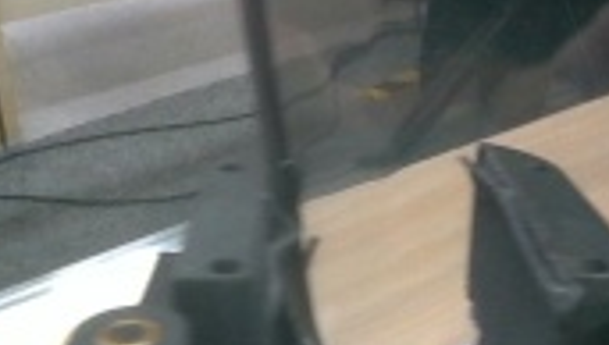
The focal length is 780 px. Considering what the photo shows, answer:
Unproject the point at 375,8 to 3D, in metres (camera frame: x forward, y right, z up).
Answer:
(0.106, 0.010, 0.022)

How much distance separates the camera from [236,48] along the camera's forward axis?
5.671 feet

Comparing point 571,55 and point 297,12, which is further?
point 571,55

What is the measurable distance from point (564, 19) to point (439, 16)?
0.033 metres

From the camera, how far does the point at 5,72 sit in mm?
1311

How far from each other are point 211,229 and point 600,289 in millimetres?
42

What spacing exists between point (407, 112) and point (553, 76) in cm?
3.8

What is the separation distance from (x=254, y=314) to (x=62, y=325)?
20.1cm

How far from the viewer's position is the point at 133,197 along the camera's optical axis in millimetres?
1315

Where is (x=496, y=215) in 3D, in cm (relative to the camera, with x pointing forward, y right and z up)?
(9.3, 2.3, -0.5)

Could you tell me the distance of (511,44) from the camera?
0.129m

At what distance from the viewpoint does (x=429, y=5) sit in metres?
0.113

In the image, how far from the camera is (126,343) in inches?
2.82

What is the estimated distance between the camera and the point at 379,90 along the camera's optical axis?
0.112 meters

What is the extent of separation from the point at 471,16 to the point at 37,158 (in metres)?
1.351

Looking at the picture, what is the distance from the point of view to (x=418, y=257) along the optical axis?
0.389 ft

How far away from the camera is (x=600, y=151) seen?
0.515ft

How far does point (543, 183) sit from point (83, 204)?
4.140 ft

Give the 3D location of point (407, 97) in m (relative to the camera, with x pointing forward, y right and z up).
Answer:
(0.117, 0.016, 0.011)
